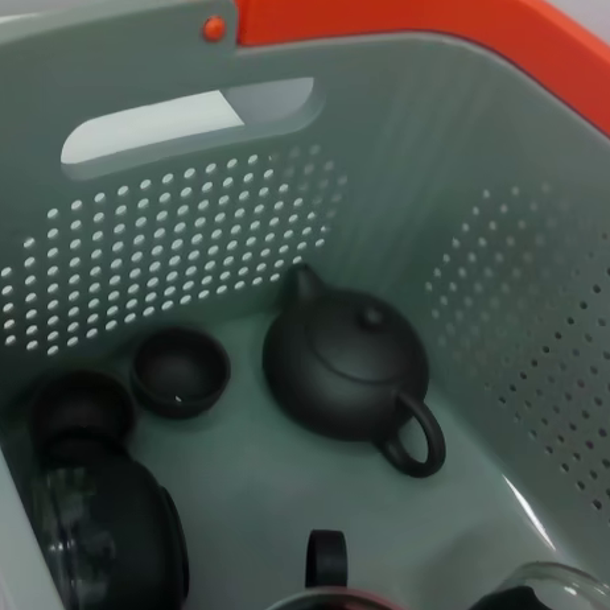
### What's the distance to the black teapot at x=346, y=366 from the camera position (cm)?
I'd estimate 37 cm.

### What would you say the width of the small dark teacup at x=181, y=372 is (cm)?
Maybe 5 cm.

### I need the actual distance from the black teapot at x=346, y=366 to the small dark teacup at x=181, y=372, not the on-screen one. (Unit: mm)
approx 81 mm

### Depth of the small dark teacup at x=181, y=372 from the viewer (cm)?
The camera is 39 cm from the small dark teacup at x=181, y=372.

